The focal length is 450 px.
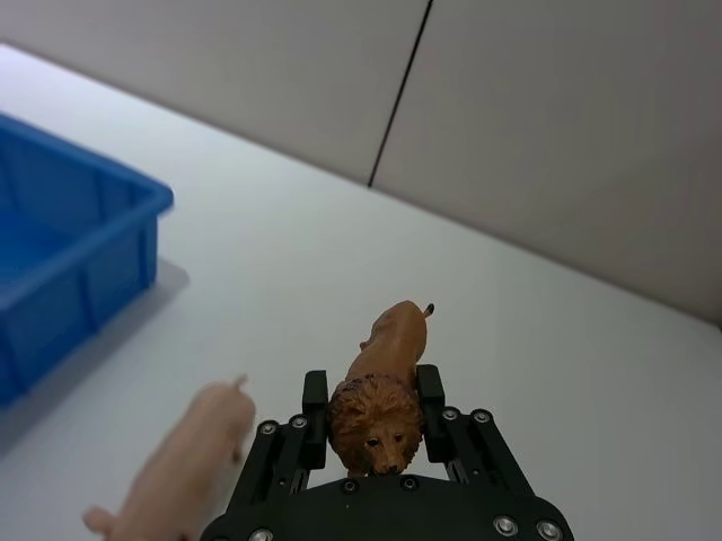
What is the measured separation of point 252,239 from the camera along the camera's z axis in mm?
376

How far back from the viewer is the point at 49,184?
0.29 m

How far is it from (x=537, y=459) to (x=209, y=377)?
0.21 meters

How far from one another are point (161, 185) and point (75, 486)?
6.67 inches

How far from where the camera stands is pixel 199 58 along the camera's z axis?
0.48m

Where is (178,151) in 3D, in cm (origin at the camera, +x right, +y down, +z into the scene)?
(-18.3, -12.2, 45.0)

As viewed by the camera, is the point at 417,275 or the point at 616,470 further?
the point at 417,275

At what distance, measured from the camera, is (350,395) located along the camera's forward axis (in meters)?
0.15

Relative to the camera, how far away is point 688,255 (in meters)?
0.45

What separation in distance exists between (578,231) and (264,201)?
0.33m

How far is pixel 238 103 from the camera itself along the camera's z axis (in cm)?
49.8

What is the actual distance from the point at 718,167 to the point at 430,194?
10.34 inches

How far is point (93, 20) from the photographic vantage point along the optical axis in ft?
1.62

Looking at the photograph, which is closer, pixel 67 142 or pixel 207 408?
pixel 207 408

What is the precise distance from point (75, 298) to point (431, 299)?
258mm

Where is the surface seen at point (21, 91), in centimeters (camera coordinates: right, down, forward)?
(-34.8, -18.6, 45.5)

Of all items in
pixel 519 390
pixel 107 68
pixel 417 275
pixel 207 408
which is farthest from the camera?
pixel 107 68

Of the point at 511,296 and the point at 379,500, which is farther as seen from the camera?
the point at 511,296

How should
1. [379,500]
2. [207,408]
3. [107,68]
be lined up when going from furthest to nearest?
[107,68]
[207,408]
[379,500]

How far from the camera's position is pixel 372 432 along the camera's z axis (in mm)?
144

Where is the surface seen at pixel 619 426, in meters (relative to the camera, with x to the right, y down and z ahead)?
(0.191, 0.114, 0.322)

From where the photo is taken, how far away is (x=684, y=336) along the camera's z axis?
1.431ft
